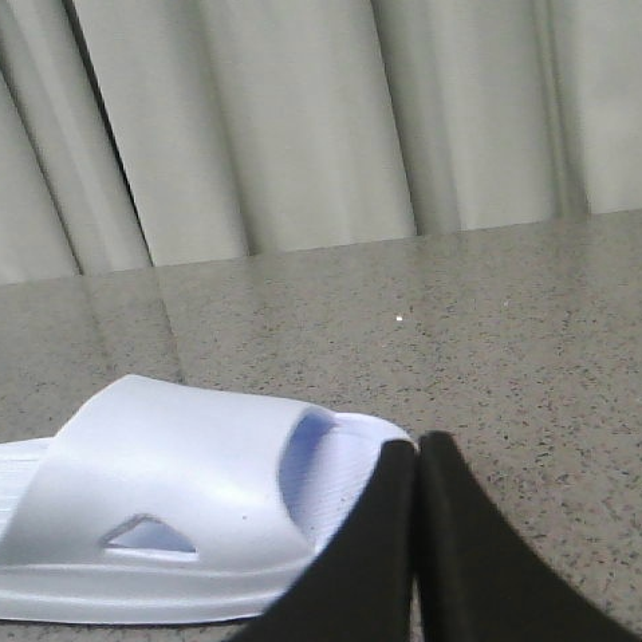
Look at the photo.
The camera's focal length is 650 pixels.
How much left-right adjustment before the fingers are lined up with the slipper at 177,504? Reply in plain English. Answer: Estimate: 78 mm left.
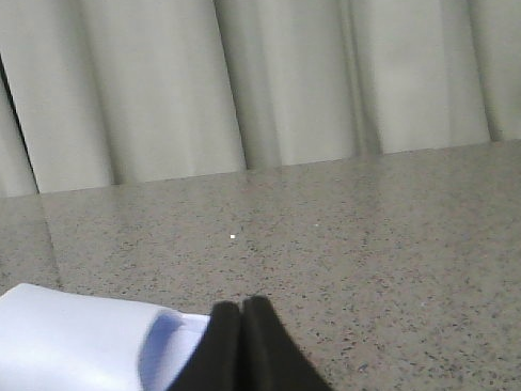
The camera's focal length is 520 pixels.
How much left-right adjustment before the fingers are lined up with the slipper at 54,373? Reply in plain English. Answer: Estimate: 79 mm left.
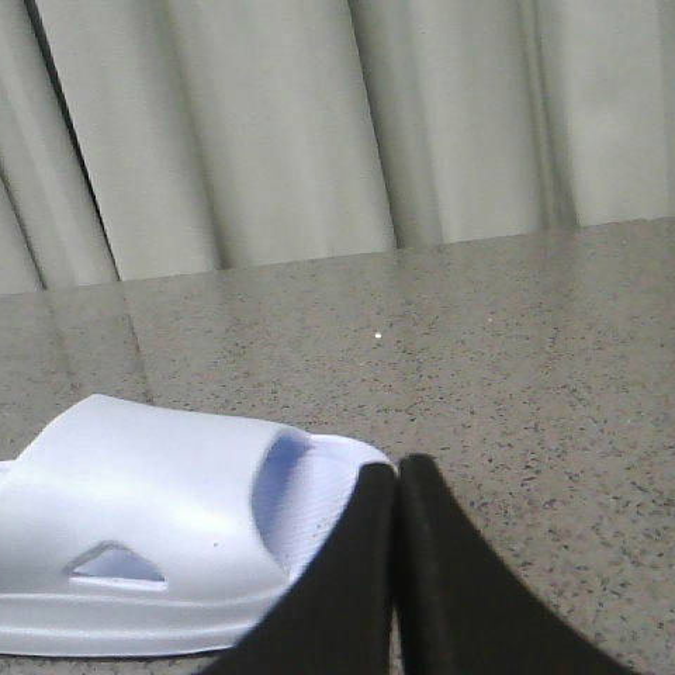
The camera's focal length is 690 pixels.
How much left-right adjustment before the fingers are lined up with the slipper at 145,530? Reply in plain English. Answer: Estimate: 78 mm left.
